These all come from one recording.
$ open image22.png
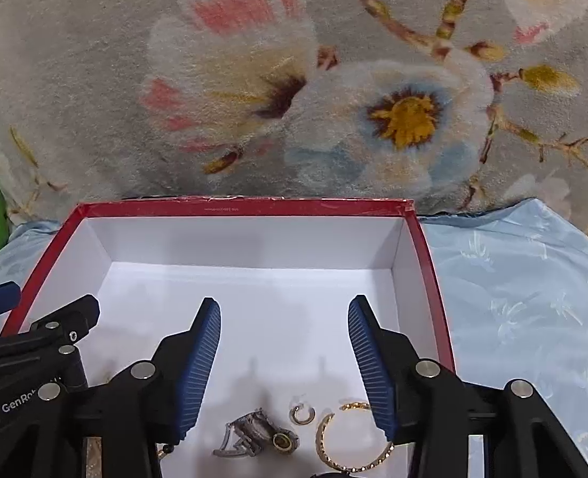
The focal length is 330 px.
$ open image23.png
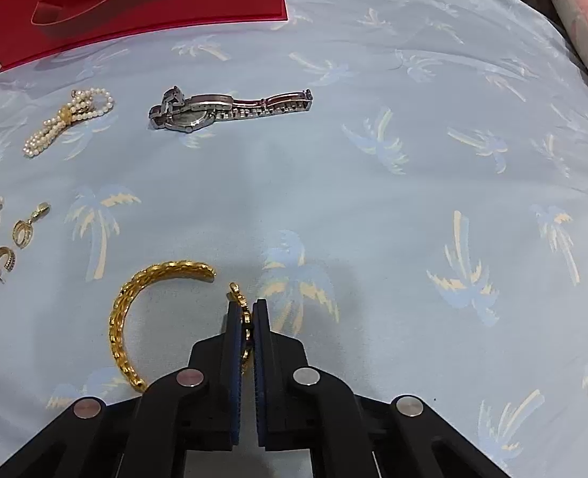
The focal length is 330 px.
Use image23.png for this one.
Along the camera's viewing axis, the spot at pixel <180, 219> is 14.8cm out.
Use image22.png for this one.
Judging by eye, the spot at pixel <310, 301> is 30.6cm from the camera.
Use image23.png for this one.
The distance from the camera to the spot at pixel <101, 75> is 20.5cm.
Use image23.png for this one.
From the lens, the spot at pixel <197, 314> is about 12.7cm away.
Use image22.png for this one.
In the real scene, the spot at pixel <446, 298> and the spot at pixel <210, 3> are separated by 34.4cm, point to point.
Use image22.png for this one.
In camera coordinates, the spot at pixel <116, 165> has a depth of 35.9cm.
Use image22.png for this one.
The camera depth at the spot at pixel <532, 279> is 29.7cm.
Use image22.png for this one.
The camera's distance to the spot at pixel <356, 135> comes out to 31.1cm.
